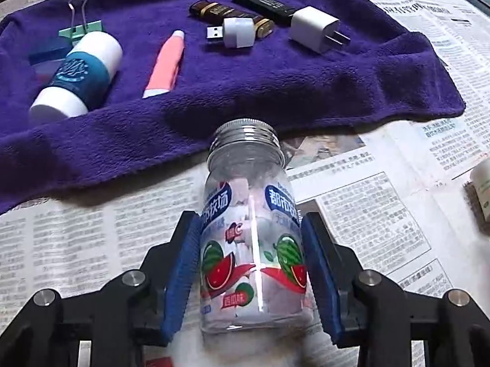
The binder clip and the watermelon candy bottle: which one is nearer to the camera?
watermelon candy bottle

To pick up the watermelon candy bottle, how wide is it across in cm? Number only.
3.3

